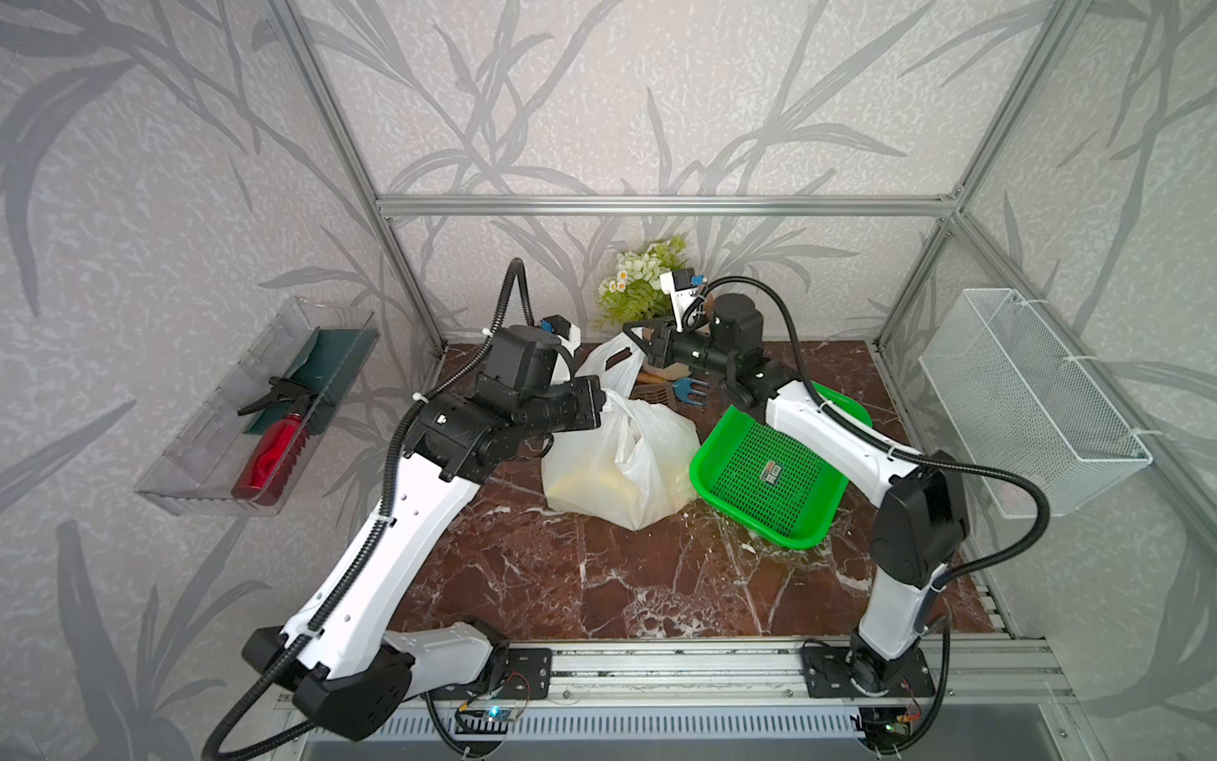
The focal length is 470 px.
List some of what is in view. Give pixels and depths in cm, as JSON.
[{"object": "small blue toy rake", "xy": [679, 388], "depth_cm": 111.3}]
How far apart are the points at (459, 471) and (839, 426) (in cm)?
41.5
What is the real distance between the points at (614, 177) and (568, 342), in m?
0.51
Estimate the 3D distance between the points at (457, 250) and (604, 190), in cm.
36.8
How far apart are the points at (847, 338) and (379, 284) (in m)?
1.17
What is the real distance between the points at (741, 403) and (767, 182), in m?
0.55
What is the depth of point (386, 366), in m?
1.04
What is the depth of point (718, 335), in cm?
63.8
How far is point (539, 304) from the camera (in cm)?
118.6
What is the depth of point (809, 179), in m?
0.95
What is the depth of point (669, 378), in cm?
112.7
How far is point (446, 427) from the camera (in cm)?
42.6
